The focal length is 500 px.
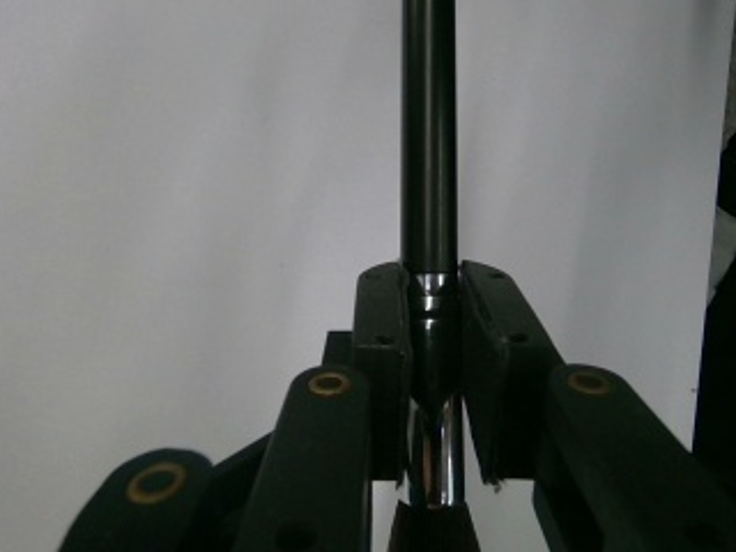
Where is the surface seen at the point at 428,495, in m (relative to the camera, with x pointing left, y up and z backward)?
(-0.010, -0.038, -0.085)

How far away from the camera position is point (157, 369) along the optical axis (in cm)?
18.7

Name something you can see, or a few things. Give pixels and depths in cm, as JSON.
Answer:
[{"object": "makeup brush", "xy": [428, 139], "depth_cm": 8.9}]

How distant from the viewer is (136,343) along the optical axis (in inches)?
7.43

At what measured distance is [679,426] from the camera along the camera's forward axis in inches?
7.37

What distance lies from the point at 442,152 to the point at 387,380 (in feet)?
0.138

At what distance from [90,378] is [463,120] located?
0.593 feet

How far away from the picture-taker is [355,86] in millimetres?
219

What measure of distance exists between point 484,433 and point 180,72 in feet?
0.679

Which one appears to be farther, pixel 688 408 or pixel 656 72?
pixel 656 72

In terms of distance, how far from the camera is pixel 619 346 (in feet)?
0.634

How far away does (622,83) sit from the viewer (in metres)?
0.223

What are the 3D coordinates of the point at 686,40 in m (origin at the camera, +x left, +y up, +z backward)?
(-0.151, 0.111, -0.230)

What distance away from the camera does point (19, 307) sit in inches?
7.53

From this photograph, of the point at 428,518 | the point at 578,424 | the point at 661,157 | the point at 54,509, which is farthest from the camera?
the point at 661,157

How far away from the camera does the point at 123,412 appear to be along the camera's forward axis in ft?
0.598

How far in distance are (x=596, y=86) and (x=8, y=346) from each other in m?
0.265

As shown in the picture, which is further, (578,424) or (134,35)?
(134,35)
